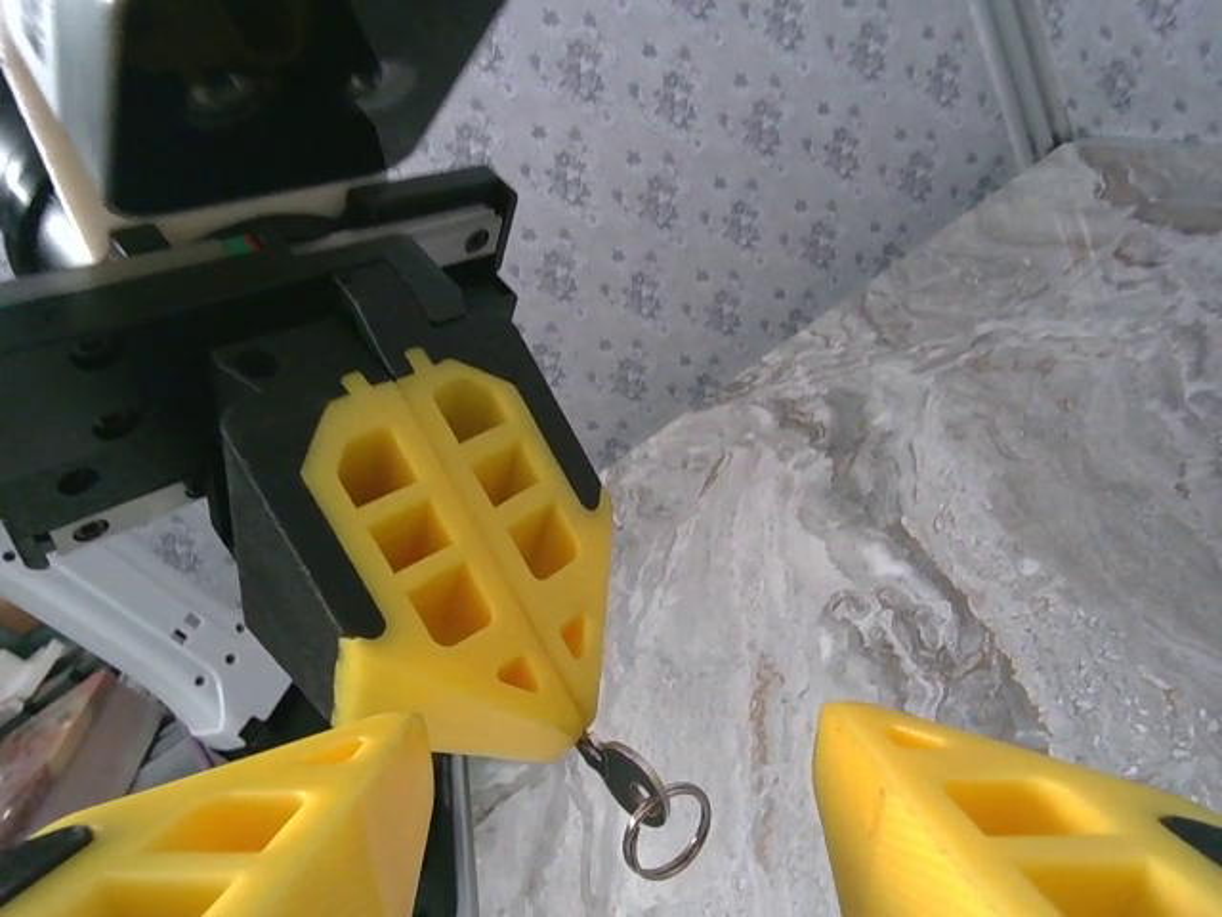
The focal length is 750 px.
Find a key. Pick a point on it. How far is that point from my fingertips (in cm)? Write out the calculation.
Where the fingertips would meet: pixel (622, 741), depth ≈ 9.3 cm
Key: pixel (625, 772), depth ≈ 11.6 cm
Forward = object depth - fingertip depth = 11.6 - 9.3 = 2.3 cm
Right of the fingertips ≈ 0.1 cm
Down from the fingertips ≈ 1.3 cm
Distance = √(forward² + right² + down²) = √(2.3² + 0.1² + 1.3²) = 2.6 cm
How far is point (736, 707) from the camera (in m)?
0.432
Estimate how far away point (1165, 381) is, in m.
0.428
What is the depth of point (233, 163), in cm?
10.4
